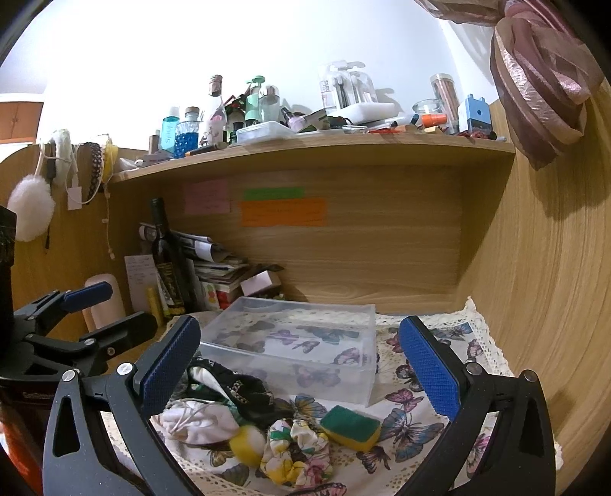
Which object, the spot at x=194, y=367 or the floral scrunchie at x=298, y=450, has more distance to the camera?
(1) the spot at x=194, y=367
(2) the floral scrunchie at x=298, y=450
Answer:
(1) the spot at x=194, y=367
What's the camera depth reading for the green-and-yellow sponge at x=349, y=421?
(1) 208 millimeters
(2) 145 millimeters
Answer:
(1) 208 millimeters
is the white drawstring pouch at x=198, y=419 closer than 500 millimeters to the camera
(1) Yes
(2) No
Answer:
(1) Yes
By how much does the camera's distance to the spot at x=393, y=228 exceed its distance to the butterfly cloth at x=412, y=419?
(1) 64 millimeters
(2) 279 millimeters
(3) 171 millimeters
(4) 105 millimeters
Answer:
(2) 279 millimeters
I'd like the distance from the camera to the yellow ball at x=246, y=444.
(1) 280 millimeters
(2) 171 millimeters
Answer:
(2) 171 millimeters
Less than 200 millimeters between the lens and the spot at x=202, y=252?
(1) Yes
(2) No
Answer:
(2) No
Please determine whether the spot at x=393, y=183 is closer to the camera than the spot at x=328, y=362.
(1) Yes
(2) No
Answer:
(2) No
